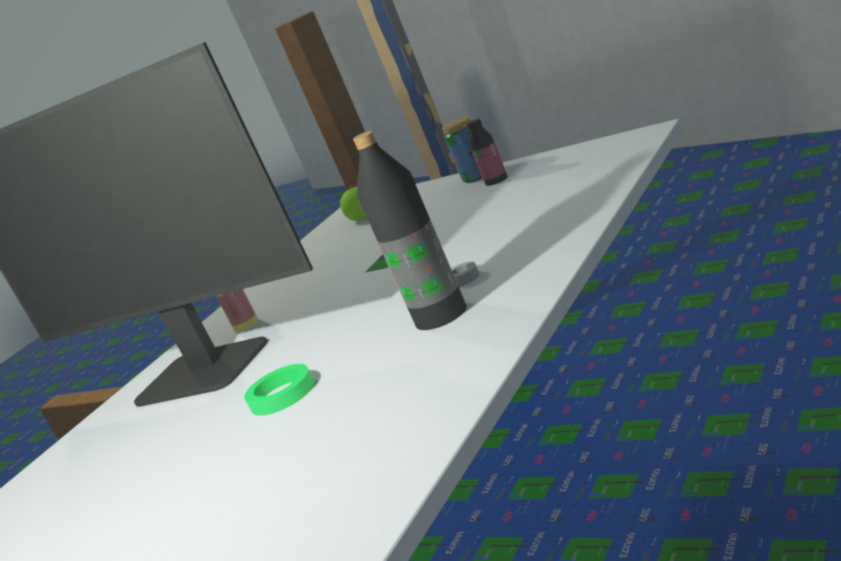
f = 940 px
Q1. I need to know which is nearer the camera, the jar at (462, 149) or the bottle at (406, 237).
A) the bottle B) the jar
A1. A

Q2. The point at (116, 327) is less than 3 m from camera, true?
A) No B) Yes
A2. A

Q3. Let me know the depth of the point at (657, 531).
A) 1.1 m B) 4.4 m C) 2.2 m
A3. C

